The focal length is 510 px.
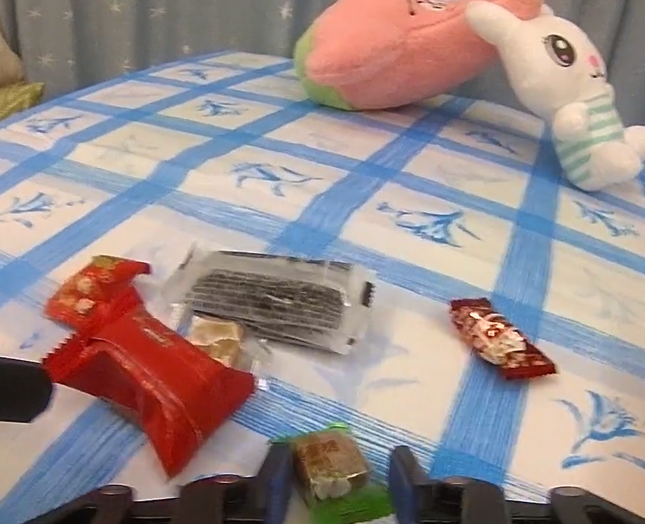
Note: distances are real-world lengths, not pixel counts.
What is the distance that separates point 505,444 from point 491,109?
482 mm

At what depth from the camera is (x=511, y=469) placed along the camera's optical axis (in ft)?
0.547

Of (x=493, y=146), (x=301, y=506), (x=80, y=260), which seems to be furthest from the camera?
(x=493, y=146)

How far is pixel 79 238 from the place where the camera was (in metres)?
0.268

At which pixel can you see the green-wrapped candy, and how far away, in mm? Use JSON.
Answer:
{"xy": [334, 475], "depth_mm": 128}

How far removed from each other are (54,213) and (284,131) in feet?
0.653

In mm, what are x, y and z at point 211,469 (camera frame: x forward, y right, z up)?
(159, -37, -68)

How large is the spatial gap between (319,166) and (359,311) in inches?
6.74

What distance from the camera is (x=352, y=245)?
0.276 m

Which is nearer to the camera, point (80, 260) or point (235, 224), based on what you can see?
point (80, 260)

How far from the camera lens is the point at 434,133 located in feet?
1.505

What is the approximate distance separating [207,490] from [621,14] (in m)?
0.673

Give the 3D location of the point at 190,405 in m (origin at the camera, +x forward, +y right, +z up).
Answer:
(0.157, -0.042, -0.045)

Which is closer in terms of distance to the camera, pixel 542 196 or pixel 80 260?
pixel 80 260

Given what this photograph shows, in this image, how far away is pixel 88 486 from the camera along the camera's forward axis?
0.146m

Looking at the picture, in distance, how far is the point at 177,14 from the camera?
2.544 ft

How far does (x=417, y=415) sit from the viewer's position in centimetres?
18.6

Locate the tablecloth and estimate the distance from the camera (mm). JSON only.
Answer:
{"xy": [583, 298], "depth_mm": 257}

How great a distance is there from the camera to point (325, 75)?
40.5cm
